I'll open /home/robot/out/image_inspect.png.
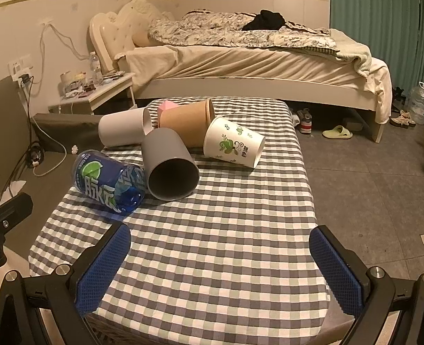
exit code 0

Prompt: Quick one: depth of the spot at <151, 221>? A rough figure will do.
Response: Roughly 27 centimeters

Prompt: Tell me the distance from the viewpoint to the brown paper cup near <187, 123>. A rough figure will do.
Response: Roughly 35 centimeters

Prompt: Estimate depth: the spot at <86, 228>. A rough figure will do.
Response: Roughly 26 centimeters

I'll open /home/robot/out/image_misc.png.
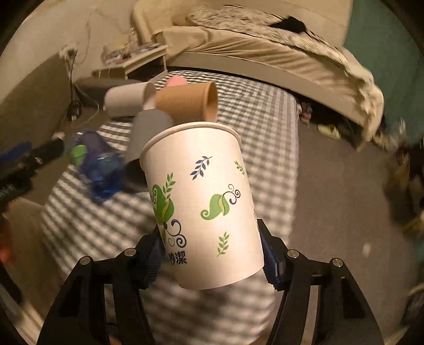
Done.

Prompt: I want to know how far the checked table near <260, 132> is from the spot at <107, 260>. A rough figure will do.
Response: Roughly 29 centimeters

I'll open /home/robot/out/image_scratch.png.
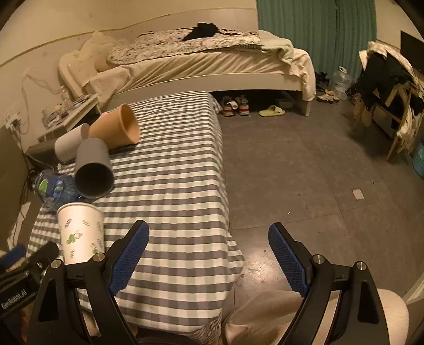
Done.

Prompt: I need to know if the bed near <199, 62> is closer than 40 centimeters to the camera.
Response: No

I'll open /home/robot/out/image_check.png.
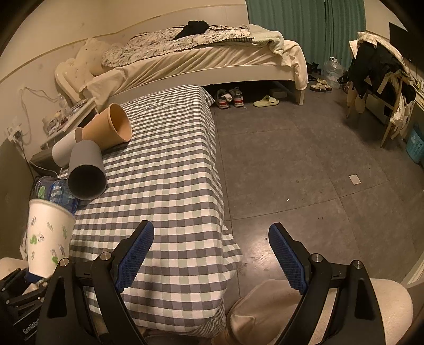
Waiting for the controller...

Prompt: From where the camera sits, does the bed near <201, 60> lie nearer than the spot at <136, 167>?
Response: No

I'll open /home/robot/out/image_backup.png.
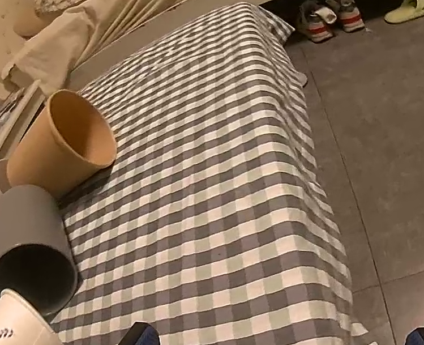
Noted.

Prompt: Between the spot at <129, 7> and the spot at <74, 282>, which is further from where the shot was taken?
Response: The spot at <129, 7>

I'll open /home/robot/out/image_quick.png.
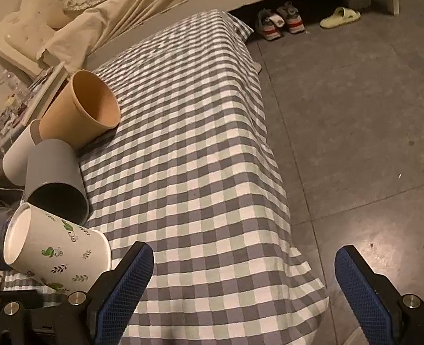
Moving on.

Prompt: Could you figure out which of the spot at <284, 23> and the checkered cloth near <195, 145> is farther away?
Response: The spot at <284, 23>

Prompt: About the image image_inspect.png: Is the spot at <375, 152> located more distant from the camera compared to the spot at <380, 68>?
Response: Yes

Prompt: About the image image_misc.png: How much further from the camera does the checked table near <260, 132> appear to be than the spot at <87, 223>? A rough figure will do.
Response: Roughly 10 centimeters

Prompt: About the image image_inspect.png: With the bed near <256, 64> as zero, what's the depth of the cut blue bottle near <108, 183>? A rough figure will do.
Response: Roughly -93 centimeters

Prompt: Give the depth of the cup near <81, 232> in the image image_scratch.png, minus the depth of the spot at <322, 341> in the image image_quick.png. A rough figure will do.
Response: -35 centimeters

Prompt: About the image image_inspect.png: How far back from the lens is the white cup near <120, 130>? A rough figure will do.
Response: Roughly 39 centimeters

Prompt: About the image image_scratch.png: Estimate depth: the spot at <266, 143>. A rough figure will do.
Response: Roughly 112 centimeters

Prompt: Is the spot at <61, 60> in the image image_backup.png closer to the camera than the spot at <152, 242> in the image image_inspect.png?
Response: No

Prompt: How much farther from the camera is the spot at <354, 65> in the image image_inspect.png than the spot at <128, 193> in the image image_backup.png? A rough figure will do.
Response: 72 centimeters

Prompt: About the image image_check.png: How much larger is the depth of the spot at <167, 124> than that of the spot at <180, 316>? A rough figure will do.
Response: Roughly 21 centimeters

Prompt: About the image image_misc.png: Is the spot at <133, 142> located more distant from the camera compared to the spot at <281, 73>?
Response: No

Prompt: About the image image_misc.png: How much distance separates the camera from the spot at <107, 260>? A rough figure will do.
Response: Roughly 7 centimeters

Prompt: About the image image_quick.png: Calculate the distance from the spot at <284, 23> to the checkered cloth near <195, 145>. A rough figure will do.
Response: Roughly 124 centimeters

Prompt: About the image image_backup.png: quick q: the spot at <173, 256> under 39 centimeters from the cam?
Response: Yes

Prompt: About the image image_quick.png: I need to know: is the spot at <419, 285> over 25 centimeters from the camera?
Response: Yes

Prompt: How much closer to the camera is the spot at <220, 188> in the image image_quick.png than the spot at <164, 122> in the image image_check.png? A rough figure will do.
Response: 13 centimeters

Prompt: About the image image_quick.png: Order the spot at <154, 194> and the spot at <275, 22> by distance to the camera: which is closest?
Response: The spot at <154, 194>

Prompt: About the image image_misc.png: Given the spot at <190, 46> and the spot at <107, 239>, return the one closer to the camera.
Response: The spot at <107, 239>

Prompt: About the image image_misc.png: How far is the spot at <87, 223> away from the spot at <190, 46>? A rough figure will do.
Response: Roughly 134 centimeters

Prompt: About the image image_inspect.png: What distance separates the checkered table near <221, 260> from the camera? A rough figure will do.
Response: Roughly 22 centimeters

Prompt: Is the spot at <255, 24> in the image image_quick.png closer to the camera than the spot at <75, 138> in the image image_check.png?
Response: No

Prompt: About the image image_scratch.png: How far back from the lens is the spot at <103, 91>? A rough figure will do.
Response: Roughly 110 centimeters

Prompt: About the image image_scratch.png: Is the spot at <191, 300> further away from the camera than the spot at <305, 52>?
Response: No

